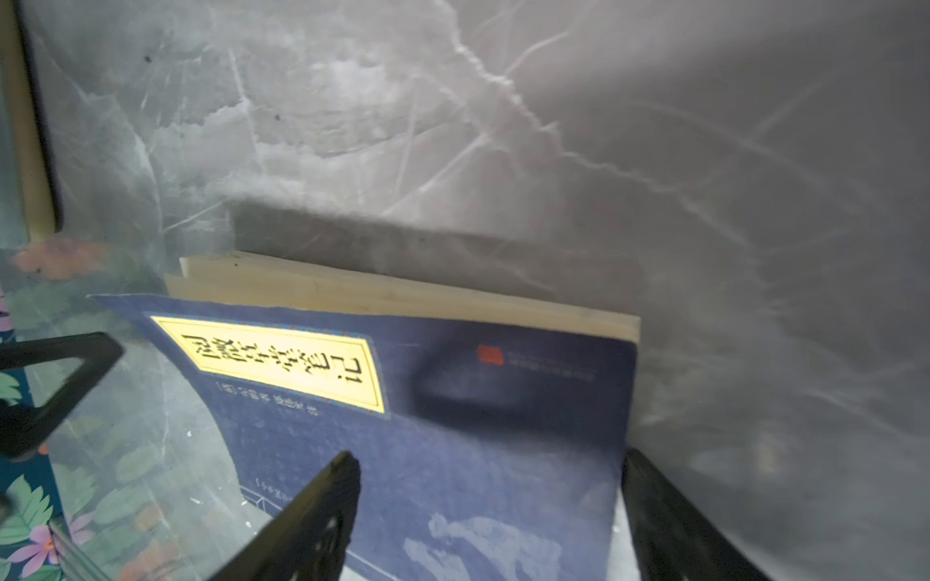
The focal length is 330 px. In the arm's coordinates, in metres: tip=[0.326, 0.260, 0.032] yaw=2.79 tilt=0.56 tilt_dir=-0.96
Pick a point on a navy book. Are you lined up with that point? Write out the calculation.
Navy book: at (476, 414)
Spot straight below the gripper: (488, 457)
Offset right in the image ≈ -0.003 m
Offset up in the image ≈ 0.013 m
Image right, in the arm's axes = (cos(yaw), sin(yaw)) = (cos(2.79), sin(2.79)) = (-0.939, 0.344)
Image up, in the arm's axes = (-sin(yaw), cos(yaw)) = (-0.344, -0.939)
Move = offset right × image right + offset up × image up = -0.003 × (-0.939, 0.344) + 0.013 × (-0.344, -0.939) = (-0.002, -0.013) m
Goal = tip + move = (0.326, 0.260) + (-0.002, -0.013) = (0.324, 0.247) m
Length of the move = √((-0.002)² + (-0.013)²) = 0.013 m
Lined up (within 0.02 m)? 0.013 < 0.02, so yes
